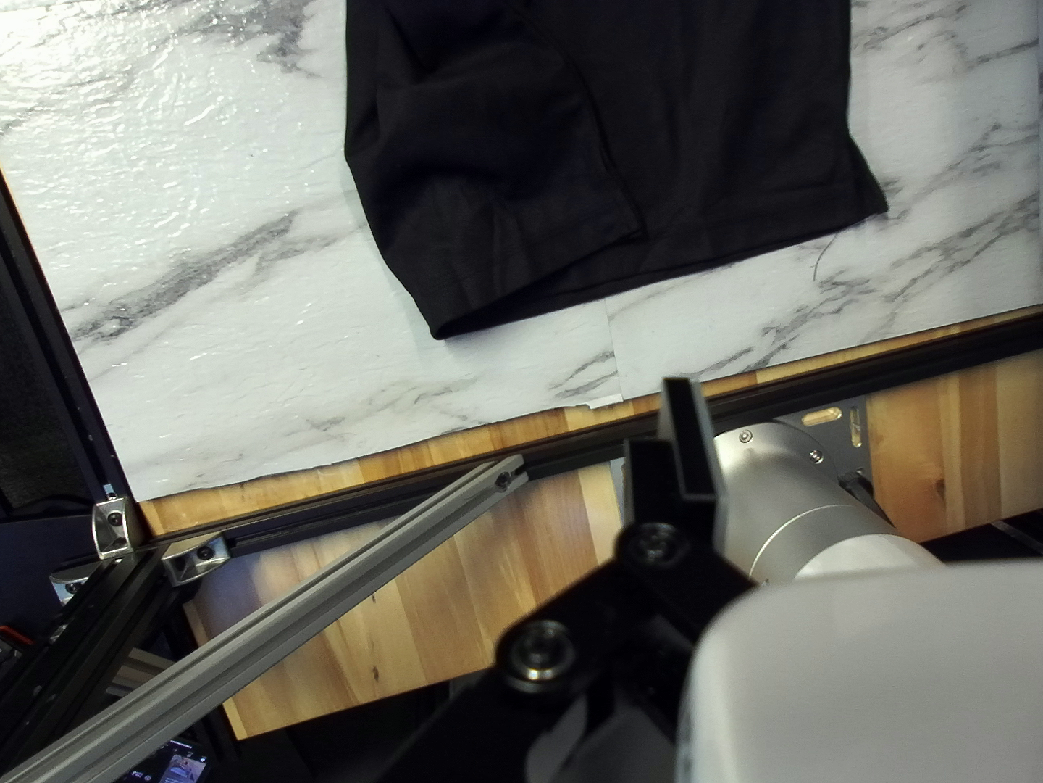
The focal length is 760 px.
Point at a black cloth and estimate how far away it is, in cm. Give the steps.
Location: (599, 145)
Endpoints: (354, 176), (847, 84)
Size in pixels = √((847 − 354)² + (176 − 84)²) = 502 px
Actual size ≈ 30.1 cm
Distance from the camera = focal length × actual size ÷ size in pixels = 760 × 30.1 ÷ 502 = 45.6 cm
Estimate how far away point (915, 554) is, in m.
0.358
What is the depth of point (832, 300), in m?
0.511
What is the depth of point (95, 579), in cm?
43.6
